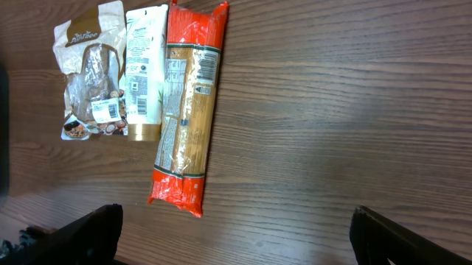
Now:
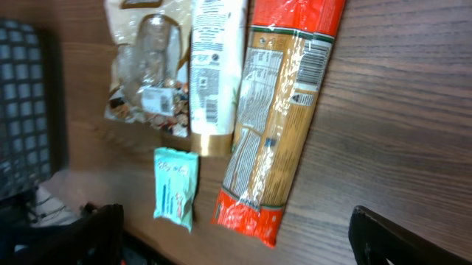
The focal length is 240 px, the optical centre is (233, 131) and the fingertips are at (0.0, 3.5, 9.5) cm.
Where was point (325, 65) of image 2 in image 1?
[216, 67]
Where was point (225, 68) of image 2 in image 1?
[151, 76]
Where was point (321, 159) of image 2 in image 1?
[225, 135]
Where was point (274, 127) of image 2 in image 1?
[185, 110]
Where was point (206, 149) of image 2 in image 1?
[140, 135]
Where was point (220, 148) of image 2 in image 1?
[151, 134]
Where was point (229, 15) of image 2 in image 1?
[152, 38]
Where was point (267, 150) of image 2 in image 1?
[182, 129]
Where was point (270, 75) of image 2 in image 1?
[180, 75]
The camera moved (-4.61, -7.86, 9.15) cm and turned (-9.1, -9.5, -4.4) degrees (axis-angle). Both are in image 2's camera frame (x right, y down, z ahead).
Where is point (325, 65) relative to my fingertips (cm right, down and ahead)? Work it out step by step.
Same point in image 1: (216, 67)
Lens distortion: small
With the camera's turn undone = (216, 67) rotated by (9.1, 9.5, 4.4) degrees = (263, 24)
Disparity in x = 263 - 325 = -62 px
Pixels from centre = 263 - 233 = 30 px
Depth = (focal length · move right - pixels from centre · move ahead) / disparity = (240 · (-4.61) - 30 · 9.15) / (-62) = (-1106.4 - 274.5) / (-62) = -1380.9 / (-62) = 22.3 cm
Right of the camera = (x - centre x) · depth / focal length = (325 - 233) · 22.3 / 240 = 8.5 cm
Down from the camera = (y - centre y) · depth / focal length = (65 - 131) · 22.3 / 240 = -6.1 cm
Offset = (right, down, depth) - fingertips = (8.5, -6.1, 22.3) - (0.0, 3.5, 9.5) = (8.5, -9.6, 12.8) cm
Is that point where the fingertips would close? no
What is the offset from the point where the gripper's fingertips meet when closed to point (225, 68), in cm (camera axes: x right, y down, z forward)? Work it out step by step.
Same point in image 1: (151, 76)
Lens distortion: small
With the camera's turn undone = (151, 76) rotated by (9.1, 9.5, 4.4) degrees = (196, 32)
Disparity in y = 32 - 68 = -36 px
Pixels from centre = 32 - 131 = -99 px
Depth = (focal length · move down - pixels from centre · move ahead) / disparity = (240 · (-7.86) - (-99) · 9.15) / (-36) = (-1886.4 - (-905.85)) / (-36) = -980.55 / (-36) = 27.2 cm
Right of the camera = (x - centre x) · depth / focal length = (225 - 233) · 27.2 / 240 = -0.9 cm
Down from the camera = (y - centre y) · depth / focal length = (68 - 131) · 27.2 / 240 = -7.1 cm
Offset = (right, down, depth) - fingertips = (-0.9, -7.1, 27.2) - (0.0, 3.5, 9.5) = (-0.9, -10.6, 17.7) cm
Is that point where the fingertips would close? no
